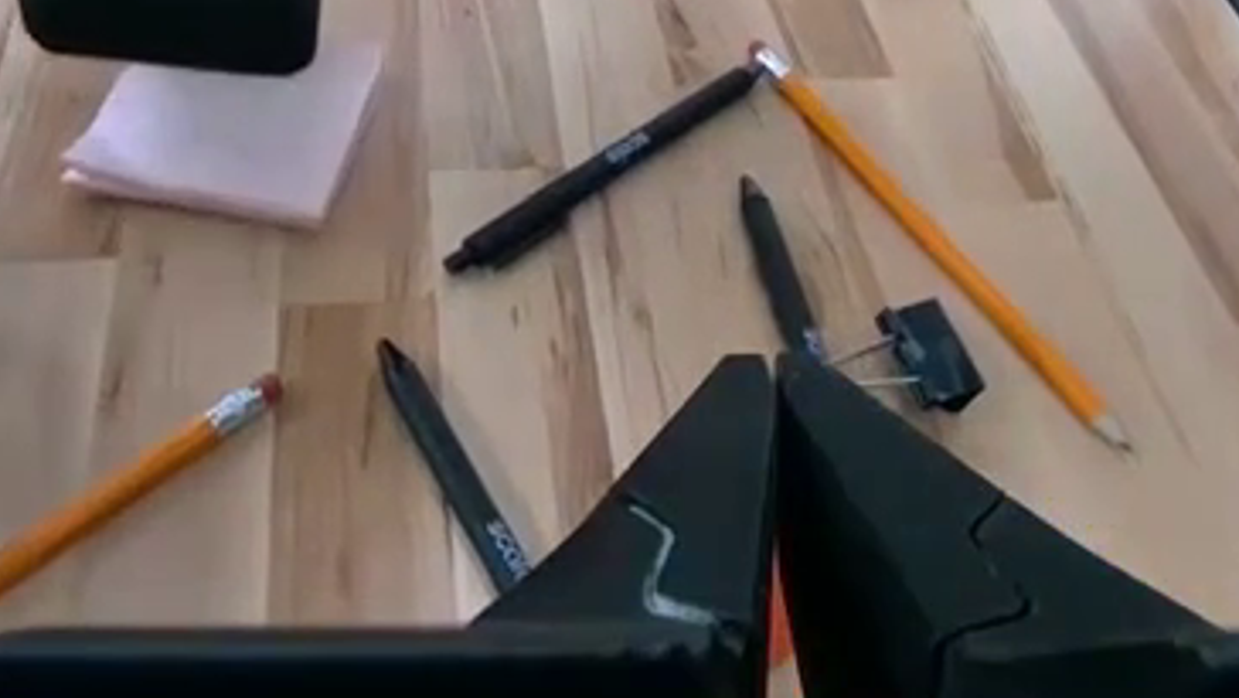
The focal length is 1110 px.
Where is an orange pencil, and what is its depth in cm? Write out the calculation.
Position in the image: (968, 277)
Edges: (753, 49), (1128, 449)
Size in pixels = √((1128 - 753)² + (449 - 49)²) = 548 px
Real size ≈ 18.7 cm
Distance = focal length · real size / size in pixels = 1110 · 18.7 / 548 = 37.9 cm
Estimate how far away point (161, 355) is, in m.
0.294
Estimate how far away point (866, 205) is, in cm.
37.7
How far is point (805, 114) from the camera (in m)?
0.398
